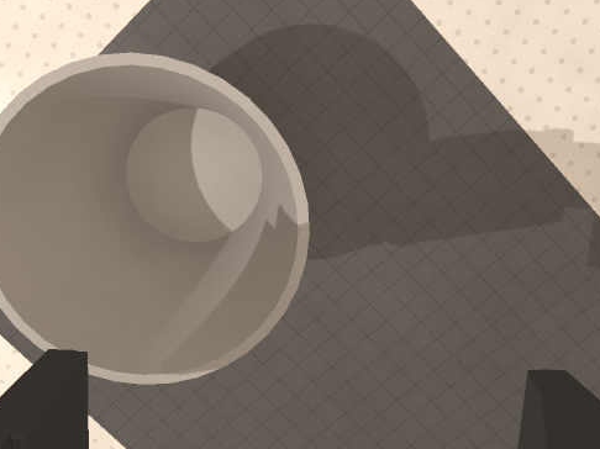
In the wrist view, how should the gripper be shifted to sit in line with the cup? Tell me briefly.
It needs 0.065 m left and 0.021 m up.
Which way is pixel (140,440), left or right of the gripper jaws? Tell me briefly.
My answer: left.
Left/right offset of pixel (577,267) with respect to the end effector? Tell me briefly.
Should be 0.125 m right.
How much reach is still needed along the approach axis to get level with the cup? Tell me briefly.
It's 0.092 m.
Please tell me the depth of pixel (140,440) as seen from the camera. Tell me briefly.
Pixel (140,440) sits about 0.216 m away.
